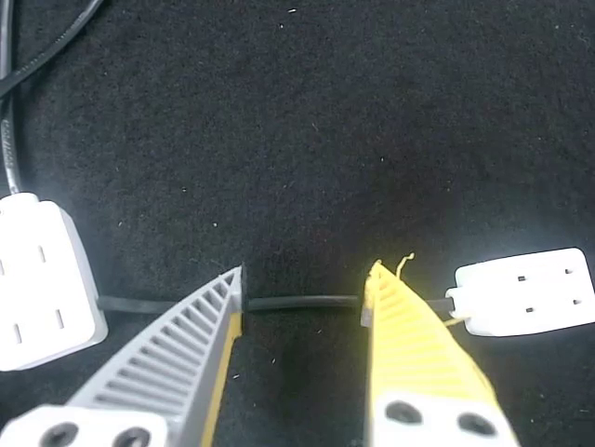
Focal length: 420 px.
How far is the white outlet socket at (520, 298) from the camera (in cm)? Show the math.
Physical span ≈ 3.0 cm
Endpoints: (514, 256), (526, 334)
Apparent span = √((526 − 514)² + (334 − 256)²) = 79 px
Depth = focal length × physical span / apparent span = 420 × 3.0 / 79 = 15.9 cm
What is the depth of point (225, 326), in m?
0.109
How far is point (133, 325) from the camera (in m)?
0.159
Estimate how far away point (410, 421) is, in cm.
7.8
